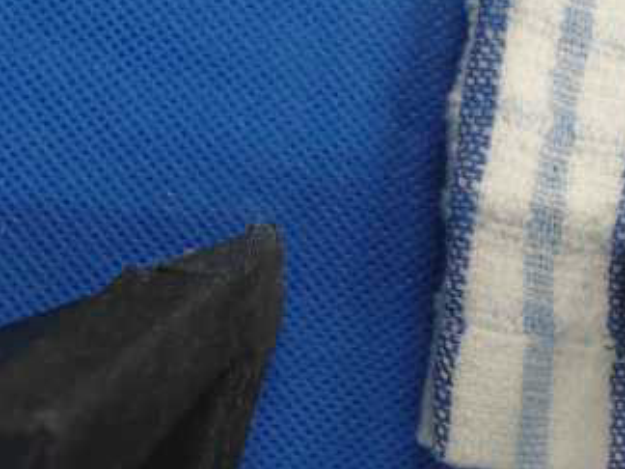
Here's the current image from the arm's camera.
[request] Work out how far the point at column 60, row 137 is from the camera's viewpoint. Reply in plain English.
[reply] It's 17 centimeters away.
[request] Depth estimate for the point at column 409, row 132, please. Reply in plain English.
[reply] Maybe 17 centimeters.
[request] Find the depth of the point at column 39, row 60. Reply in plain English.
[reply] The camera is 17 centimeters from the point at column 39, row 60.
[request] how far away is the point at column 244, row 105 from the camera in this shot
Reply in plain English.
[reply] Approximately 17 centimeters.
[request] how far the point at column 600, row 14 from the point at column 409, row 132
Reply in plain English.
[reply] About 3 centimeters, straight-line.
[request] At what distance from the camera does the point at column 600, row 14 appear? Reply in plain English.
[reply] 17 centimeters.
